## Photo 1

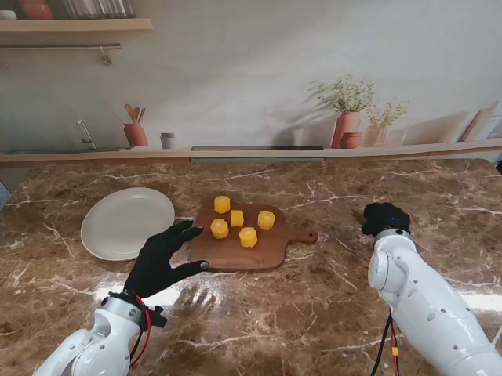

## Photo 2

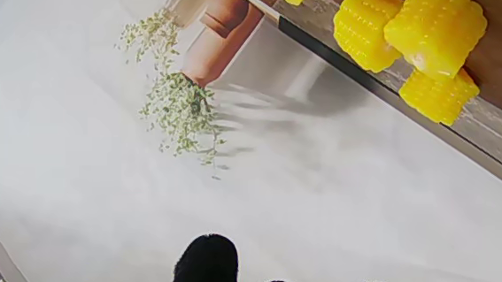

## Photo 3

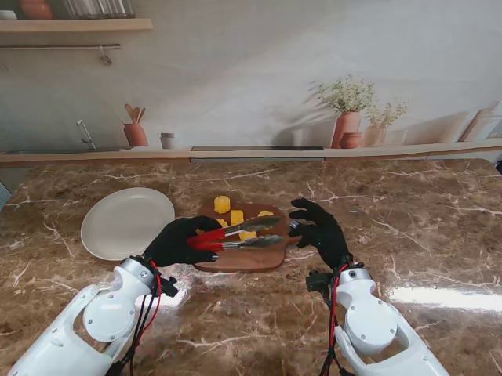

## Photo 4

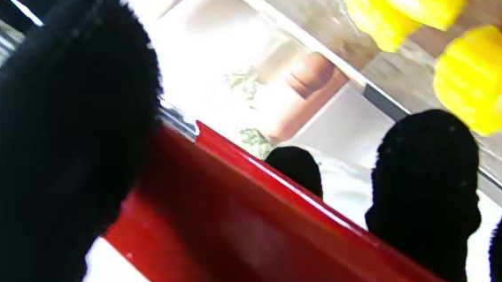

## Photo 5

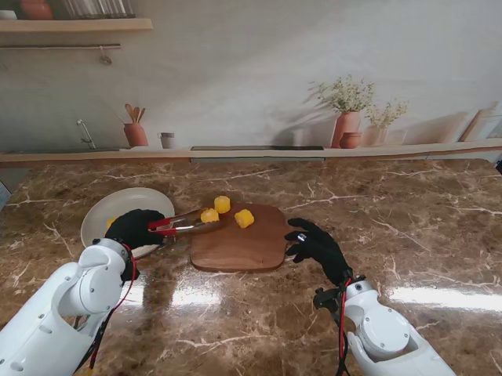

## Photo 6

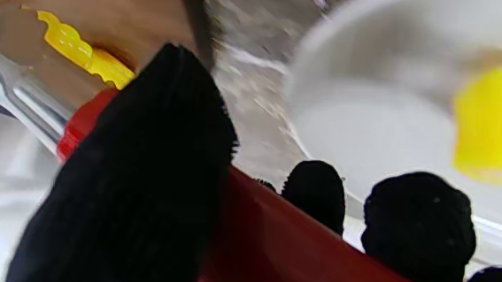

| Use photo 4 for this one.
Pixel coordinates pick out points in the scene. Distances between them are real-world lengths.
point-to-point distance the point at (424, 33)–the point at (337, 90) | 41 cm |
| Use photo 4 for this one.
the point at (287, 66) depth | 81 cm |
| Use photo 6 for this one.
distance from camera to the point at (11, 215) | 60 cm |
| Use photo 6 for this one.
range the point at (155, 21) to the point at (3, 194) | 48 cm |
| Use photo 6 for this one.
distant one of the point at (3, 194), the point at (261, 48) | the point at (3, 194) |
